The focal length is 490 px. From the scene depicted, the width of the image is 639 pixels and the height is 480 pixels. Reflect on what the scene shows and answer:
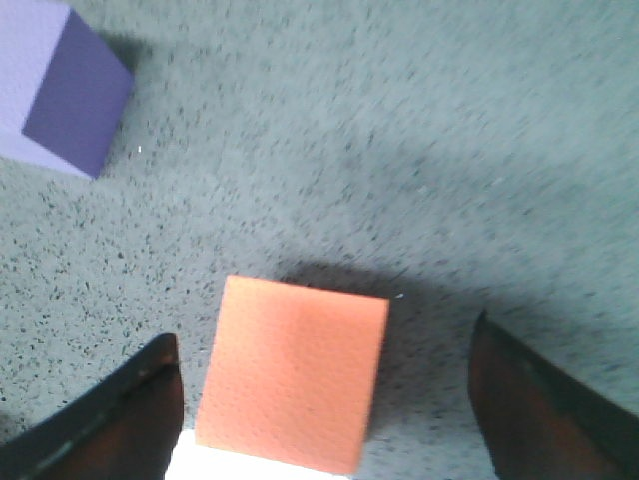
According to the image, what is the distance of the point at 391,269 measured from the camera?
0.237m

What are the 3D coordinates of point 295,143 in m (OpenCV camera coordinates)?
(-0.011, -0.044, 0.256)

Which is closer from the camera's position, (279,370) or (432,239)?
(279,370)

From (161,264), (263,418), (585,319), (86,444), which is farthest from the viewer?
(161,264)

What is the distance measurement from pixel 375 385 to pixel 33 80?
197 millimetres

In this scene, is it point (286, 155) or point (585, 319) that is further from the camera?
point (286, 155)

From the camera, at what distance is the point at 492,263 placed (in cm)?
23.3

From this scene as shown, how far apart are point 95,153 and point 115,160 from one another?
11 millimetres

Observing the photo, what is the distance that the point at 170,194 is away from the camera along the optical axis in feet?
0.840

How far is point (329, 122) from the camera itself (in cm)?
25.7

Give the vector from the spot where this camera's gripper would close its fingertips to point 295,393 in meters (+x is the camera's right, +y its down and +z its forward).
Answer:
(-0.010, 0.024, 0.052)

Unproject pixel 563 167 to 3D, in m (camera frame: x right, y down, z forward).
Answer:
(0.120, -0.029, 0.240)

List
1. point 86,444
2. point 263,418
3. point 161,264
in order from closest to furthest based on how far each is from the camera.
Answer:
1. point 86,444
2. point 263,418
3. point 161,264

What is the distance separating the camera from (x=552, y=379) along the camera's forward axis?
0.086 metres

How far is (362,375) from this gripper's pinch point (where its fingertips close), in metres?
0.055

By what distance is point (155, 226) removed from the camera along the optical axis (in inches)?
9.96

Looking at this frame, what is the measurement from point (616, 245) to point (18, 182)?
30.2 centimetres

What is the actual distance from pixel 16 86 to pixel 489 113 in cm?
21.6

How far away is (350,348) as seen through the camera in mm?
169

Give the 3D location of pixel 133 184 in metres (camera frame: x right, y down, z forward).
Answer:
(-0.096, -0.023, 0.259)

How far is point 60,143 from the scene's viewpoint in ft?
0.740

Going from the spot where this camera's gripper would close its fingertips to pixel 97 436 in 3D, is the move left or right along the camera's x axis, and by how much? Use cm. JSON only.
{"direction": "left", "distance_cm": 3.6}

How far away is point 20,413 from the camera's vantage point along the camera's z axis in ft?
0.782

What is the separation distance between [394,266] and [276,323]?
0.083 meters

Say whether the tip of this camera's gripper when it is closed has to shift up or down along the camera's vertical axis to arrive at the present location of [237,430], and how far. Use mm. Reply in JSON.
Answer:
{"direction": "down", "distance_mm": 36}

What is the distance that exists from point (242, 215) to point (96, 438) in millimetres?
180

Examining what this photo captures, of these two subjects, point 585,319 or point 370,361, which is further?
point 585,319
